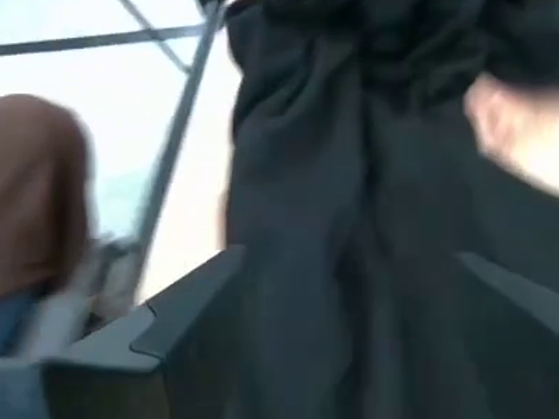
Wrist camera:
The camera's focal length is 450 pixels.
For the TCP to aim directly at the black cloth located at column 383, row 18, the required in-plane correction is 42 mm to the right and 58 mm up.
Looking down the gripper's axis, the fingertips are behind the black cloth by 255 mm.
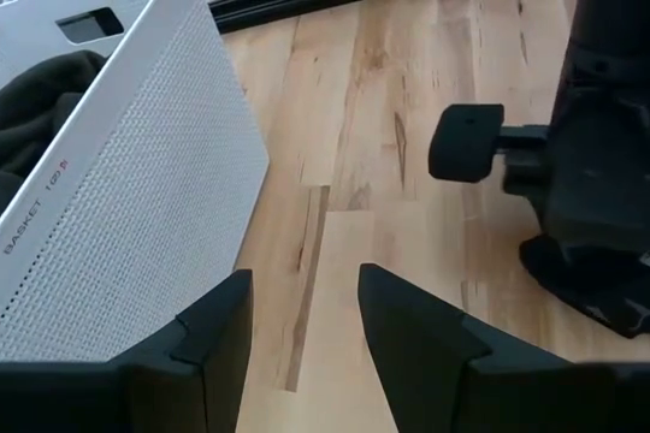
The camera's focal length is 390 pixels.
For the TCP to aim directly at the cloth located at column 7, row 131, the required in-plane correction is 191 mm to the left and 22 mm up.
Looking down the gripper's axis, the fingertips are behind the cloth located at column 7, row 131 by 171 mm.
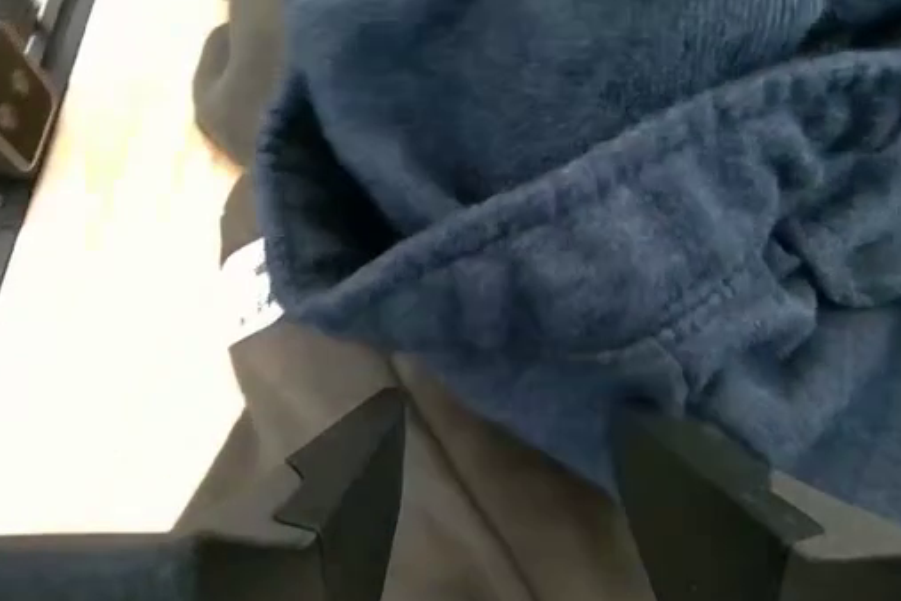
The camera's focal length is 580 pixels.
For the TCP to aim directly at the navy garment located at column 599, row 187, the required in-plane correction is 11 mm to the right and 44 mm up.
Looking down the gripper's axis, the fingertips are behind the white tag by 62 mm.
